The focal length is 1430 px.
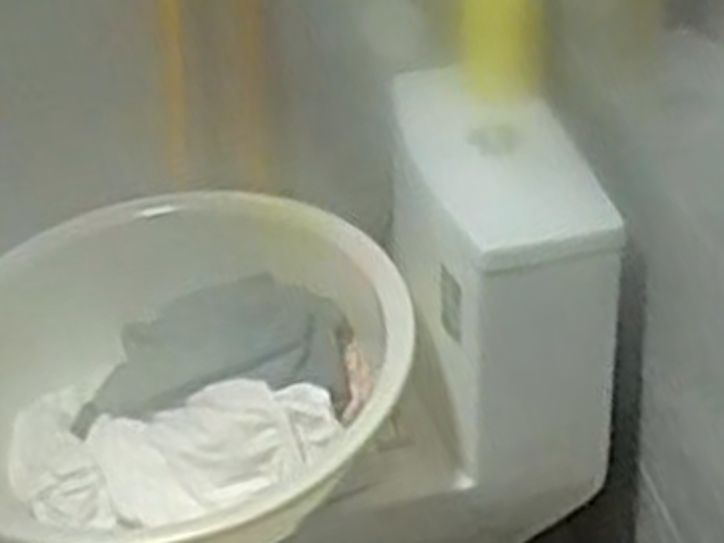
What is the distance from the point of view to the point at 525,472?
1449 mm

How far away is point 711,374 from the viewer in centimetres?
129.2

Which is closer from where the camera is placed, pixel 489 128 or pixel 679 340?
pixel 679 340

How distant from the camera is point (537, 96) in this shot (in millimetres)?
1592

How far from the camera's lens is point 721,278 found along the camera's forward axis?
49.19 inches

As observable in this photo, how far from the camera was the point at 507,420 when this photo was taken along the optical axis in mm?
1438

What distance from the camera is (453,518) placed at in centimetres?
148.0

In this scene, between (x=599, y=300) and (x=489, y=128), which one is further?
(x=489, y=128)

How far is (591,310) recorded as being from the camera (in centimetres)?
138.8

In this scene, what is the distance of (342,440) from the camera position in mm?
1271

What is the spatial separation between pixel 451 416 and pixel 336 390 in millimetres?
119

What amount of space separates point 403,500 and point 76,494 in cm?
31.2

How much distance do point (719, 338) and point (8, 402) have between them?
2.211 feet

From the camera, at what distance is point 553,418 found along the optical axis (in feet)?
4.696

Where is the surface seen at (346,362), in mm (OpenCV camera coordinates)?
(-15, 91, 1457)

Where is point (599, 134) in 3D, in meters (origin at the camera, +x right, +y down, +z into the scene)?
(0.260, -0.149, 1.547)

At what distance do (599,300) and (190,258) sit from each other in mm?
470

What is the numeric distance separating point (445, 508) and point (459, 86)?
482 mm

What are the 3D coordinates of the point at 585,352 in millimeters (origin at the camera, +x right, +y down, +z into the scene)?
(220, 80, 1405)

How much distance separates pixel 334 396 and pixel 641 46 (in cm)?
48.0
